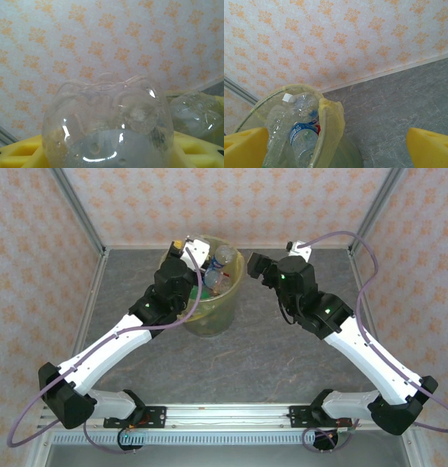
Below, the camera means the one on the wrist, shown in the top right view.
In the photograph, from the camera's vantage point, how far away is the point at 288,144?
1.083 ft

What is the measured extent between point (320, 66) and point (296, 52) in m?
0.124

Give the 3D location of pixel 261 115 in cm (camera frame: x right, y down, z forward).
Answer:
(-20.3, 8.8, 36.2)

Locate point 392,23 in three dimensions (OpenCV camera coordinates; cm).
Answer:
(19.8, -21.6, 48.9)

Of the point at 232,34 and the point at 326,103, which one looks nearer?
the point at 326,103

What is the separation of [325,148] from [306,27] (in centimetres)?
44.2

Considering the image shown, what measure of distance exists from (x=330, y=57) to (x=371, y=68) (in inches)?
7.59

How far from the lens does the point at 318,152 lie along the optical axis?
0.651 feet

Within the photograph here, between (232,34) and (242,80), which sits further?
(242,80)

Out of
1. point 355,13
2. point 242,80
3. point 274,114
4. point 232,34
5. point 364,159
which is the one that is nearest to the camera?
point 274,114

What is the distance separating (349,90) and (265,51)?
413 millimetres

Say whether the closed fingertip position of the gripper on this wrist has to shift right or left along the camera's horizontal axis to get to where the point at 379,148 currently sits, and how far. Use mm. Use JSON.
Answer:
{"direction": "right", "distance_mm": 134}

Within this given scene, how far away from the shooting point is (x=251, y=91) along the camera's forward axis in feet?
2.598

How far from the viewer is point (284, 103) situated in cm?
33.3

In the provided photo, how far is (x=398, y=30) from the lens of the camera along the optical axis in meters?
0.508

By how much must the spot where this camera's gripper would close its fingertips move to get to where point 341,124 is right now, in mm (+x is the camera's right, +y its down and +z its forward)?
(8, 49, 183)

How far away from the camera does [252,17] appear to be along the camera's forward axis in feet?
1.613

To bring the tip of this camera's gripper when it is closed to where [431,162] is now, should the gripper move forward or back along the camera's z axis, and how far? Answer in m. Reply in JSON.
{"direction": "back", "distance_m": 0.023}

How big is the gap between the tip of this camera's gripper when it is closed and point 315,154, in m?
0.128

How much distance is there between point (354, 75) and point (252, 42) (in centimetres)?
46.8

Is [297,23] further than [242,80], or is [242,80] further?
[242,80]

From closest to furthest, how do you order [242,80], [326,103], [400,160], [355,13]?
[326,103], [400,160], [355,13], [242,80]

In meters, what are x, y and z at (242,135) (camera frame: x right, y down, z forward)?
(-0.055, 0.030, 0.078)

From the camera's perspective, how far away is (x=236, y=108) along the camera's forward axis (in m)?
0.741

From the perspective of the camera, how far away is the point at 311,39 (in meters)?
0.548

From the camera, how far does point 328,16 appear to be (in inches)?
18.93

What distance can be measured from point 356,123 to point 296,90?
28.3 cm
